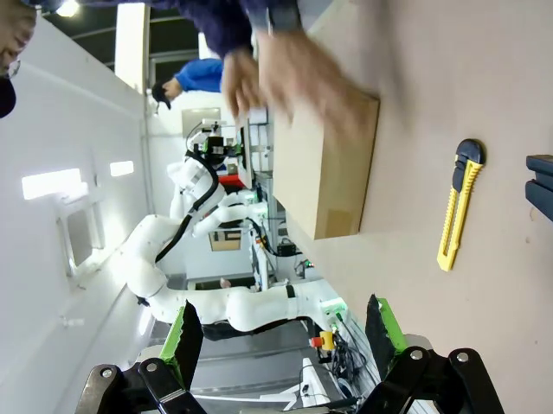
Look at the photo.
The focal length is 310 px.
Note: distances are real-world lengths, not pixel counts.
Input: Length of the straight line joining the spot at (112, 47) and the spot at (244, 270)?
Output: 528 centimetres
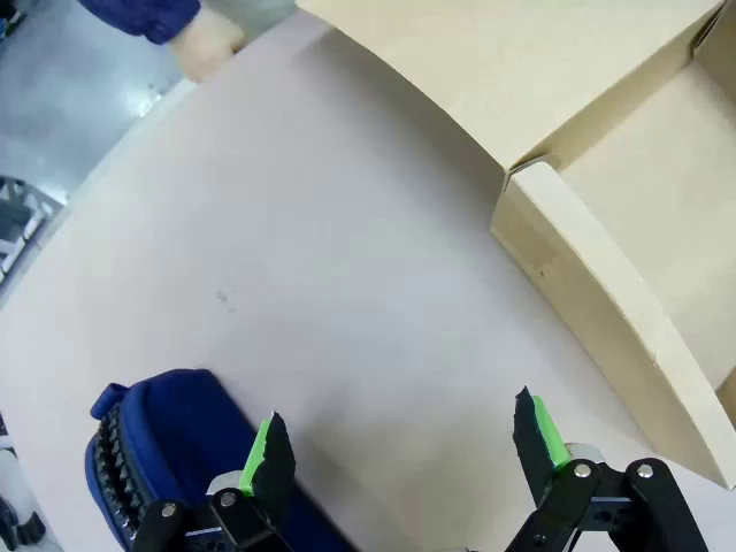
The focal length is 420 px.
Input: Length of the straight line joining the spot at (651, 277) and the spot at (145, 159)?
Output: 38 centimetres
